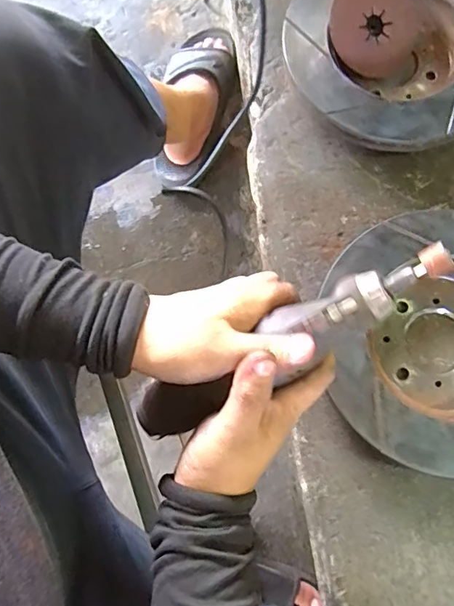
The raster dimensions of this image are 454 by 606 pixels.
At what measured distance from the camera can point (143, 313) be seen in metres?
0.277

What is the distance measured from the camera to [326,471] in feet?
1.572

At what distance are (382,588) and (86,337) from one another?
377mm

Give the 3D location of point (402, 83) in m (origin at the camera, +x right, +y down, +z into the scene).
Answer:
(0.211, -0.262, 0.572)

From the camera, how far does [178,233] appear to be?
2.644ft

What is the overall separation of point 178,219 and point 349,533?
537 mm

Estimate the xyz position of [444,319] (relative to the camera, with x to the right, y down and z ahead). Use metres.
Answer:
(0.231, 0.017, 0.498)

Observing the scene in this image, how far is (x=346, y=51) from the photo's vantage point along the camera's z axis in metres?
0.561

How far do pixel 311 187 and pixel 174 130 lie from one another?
10.35 inches

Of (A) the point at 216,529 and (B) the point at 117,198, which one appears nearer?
(A) the point at 216,529

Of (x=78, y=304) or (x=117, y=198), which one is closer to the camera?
(x=78, y=304)

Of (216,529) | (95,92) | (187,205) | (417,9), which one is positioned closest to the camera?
(216,529)

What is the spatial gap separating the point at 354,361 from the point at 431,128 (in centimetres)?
26.4

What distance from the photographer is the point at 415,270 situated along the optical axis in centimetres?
26.3

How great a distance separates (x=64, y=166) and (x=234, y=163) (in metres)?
0.415

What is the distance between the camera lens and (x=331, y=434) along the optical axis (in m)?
0.486

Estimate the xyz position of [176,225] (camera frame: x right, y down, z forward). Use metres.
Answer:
(-0.081, -0.127, 0.803)

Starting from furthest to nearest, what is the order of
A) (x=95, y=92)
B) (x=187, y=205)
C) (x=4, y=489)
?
(x=187, y=205)
(x=95, y=92)
(x=4, y=489)

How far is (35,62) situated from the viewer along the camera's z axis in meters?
0.400

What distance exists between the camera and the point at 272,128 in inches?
22.43

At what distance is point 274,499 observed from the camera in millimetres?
684

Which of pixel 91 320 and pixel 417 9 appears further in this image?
pixel 417 9

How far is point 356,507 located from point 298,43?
0.502 meters
